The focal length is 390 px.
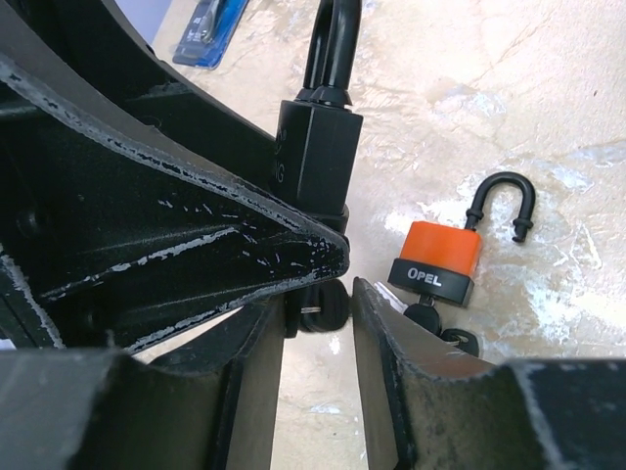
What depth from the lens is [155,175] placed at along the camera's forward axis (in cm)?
9.1

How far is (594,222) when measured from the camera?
19.7 cm

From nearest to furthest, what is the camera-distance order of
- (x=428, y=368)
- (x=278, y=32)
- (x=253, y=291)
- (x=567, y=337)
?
(x=428, y=368) → (x=253, y=291) → (x=567, y=337) → (x=278, y=32)

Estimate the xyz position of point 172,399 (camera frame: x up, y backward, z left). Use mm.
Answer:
(-19, -47, 18)

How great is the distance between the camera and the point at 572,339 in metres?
0.190

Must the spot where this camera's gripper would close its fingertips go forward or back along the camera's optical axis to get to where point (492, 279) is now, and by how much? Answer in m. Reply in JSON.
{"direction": "forward", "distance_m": 0.068}

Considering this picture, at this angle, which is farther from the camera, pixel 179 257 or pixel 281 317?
pixel 281 317

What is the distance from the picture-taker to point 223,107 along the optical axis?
15.2 cm

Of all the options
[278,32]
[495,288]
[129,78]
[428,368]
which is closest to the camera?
[428,368]

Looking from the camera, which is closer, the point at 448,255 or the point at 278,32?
the point at 448,255

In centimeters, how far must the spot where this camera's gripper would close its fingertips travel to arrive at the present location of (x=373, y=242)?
12.3

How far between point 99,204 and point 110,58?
73mm

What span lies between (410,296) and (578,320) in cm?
8.9

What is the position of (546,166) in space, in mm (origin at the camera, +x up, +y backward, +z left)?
(42, -216, -128)

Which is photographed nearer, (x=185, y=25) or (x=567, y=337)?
(x=567, y=337)

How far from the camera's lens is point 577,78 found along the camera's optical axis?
0.218 m

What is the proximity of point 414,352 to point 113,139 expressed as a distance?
74 millimetres

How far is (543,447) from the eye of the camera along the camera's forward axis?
2.9 centimetres

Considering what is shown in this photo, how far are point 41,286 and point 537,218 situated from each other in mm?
224

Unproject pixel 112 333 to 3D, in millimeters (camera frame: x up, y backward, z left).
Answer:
(-25, -104, 57)

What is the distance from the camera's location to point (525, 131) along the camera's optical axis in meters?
0.227

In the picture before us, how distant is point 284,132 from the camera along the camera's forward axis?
0.393 ft

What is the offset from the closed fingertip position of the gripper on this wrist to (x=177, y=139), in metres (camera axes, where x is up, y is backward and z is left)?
(0.058, -0.002, 0.055)

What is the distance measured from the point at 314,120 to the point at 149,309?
0.233 feet

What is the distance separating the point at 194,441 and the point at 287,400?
0.234 m

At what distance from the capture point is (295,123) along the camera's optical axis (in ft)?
0.373

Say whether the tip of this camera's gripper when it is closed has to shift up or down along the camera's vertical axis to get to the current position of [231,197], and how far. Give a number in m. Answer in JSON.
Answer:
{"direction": "up", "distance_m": 0.029}
